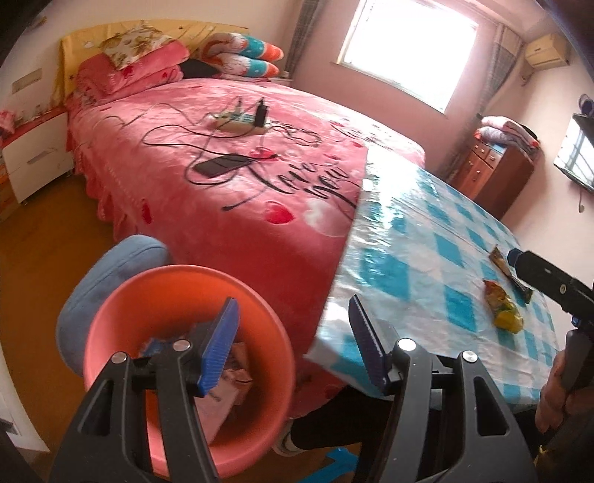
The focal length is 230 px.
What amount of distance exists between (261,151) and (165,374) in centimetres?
58.9

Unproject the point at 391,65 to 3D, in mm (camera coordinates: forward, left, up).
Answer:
(1932, -1177, 2120)

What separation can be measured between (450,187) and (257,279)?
23.33 inches

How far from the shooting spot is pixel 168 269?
223 mm

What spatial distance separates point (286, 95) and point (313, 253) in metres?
1.417

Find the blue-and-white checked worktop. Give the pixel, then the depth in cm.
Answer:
(427, 267), 24.0 cm

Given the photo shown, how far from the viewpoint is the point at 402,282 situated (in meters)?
0.210

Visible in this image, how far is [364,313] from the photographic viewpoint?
97 mm

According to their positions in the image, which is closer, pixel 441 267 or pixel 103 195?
pixel 441 267

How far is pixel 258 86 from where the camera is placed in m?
1.395

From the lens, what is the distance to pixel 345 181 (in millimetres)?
546

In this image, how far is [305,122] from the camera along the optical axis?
856 millimetres

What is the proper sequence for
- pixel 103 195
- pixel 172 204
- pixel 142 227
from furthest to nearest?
pixel 103 195 > pixel 142 227 > pixel 172 204

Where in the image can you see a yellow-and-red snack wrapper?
(503, 310)

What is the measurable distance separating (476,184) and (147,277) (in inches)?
80.81

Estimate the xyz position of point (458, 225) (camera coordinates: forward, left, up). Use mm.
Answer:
(367, -329, 34)

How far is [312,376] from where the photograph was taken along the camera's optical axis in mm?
309

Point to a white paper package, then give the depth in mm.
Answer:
(223, 390), 207 mm

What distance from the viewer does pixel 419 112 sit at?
2021 millimetres

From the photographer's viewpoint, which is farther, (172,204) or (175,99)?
(175,99)

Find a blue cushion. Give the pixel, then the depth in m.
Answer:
[111,267], 0.234 m
